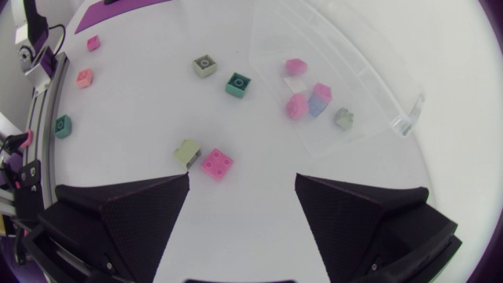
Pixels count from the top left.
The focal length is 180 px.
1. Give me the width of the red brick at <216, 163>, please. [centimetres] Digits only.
3
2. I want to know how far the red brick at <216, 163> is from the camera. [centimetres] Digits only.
22
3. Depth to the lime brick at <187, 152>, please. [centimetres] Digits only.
21
